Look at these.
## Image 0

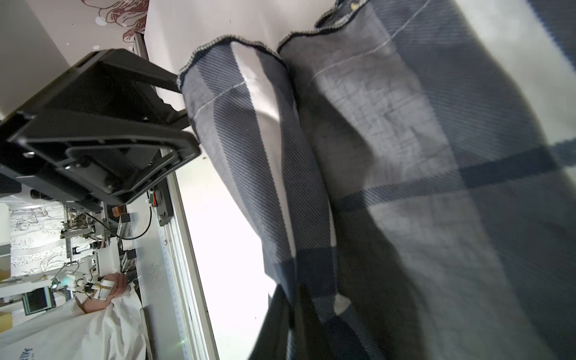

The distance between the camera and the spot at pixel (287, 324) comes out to 2.7 inches.
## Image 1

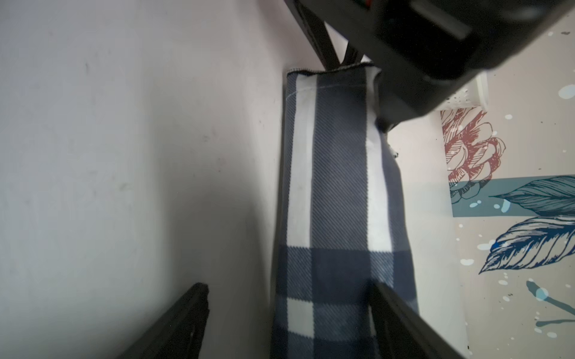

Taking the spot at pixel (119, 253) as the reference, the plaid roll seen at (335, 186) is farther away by 1.0 inches.
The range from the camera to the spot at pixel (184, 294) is 3.4 inches.
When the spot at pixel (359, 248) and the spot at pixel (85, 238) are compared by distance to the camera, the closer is the spot at pixel (85, 238).
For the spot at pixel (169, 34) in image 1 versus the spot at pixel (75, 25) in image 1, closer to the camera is the spot at pixel (75, 25) in image 1.
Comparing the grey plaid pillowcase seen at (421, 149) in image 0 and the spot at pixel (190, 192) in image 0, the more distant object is the spot at pixel (190, 192) in image 0.
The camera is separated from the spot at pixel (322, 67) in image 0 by 3.9 inches.
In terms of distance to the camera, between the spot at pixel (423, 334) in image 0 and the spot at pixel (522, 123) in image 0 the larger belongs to the spot at pixel (423, 334) in image 0.
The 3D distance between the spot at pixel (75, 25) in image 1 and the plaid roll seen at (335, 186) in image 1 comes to 4.7 inches.
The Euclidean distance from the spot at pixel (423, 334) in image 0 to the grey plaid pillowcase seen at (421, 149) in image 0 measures 3.2 inches.
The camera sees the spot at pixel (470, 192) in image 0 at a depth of 2.9 inches.
